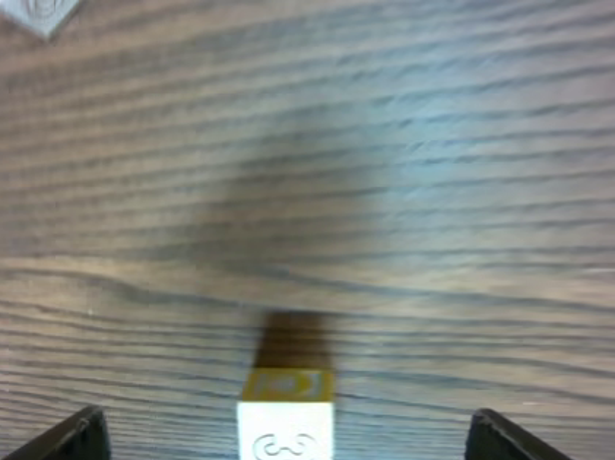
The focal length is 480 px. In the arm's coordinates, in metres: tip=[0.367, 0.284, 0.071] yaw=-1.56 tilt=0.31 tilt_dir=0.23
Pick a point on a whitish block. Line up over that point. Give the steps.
Whitish block: at (287, 399)
Where the gripper would land: (301, 331)
Offset right in the image ≈ -0.003 m
Offset up in the image ≈ -0.015 m
Image right, in the arm's axes = (cos(yaw), sin(yaw)) = (cos(-1.56), sin(-1.56)) = (0.011, -1.000)
Image up, in the arm's axes = (-sin(yaw), cos(yaw)) = (1.000, 0.011)
Move = offset right * image right + offset up * image up = -0.003 * (0.011, -1.000) + (-0.015) * (1.000, 0.011) = (-0.015, 0.003) m
Goal = tip + move = (0.367, 0.284) + (-0.015, 0.003) = (0.352, 0.287) m
Length of the move = sqrt((-0.015)^2 + 0.003^2) = 0.015 m
Lined up already (within 0.02 m)? 0.015 < 0.02, so yes
